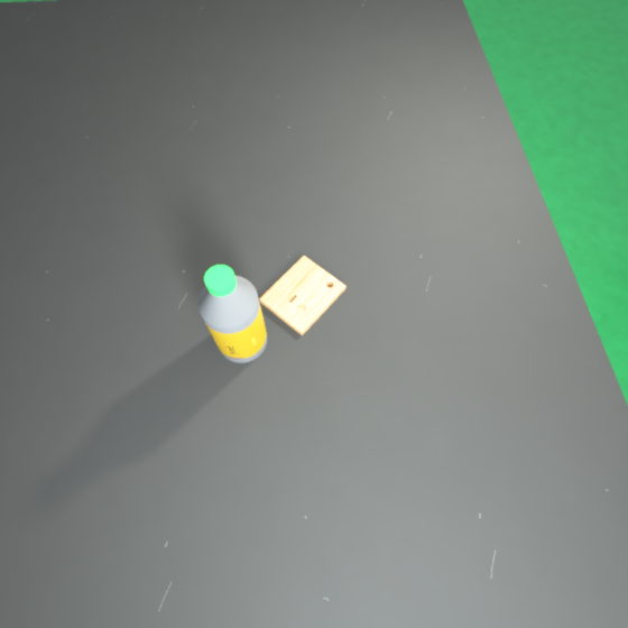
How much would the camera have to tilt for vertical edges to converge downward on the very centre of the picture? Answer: 26°
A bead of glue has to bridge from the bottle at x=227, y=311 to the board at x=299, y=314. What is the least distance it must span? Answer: 0.024m
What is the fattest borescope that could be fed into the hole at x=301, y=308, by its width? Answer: 0.014m
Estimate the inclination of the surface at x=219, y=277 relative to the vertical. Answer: 90°
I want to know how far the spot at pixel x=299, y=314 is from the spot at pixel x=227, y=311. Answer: 0.153m
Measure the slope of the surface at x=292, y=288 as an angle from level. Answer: 0°
